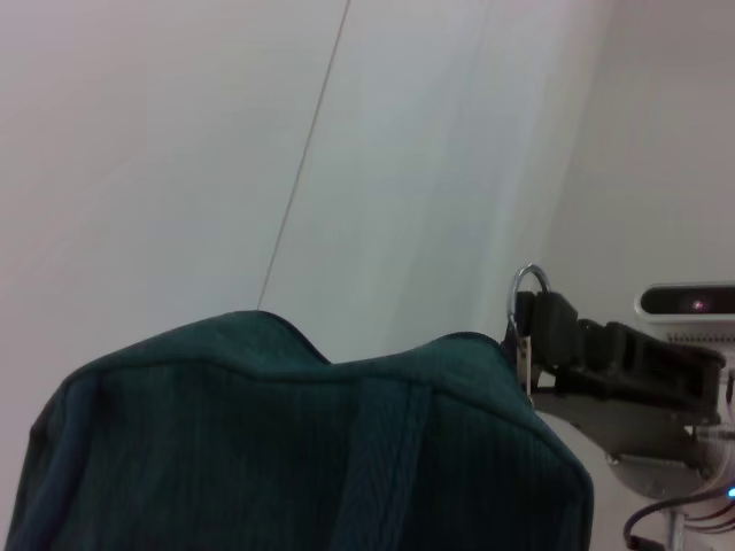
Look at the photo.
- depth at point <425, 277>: 0.983 m
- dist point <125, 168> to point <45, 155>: 0.062 m
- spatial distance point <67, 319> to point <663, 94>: 1.362 m
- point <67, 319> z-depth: 0.466 m
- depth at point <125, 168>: 0.475 m
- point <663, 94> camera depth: 1.470 m
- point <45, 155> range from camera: 0.421 m
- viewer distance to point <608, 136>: 1.504 m
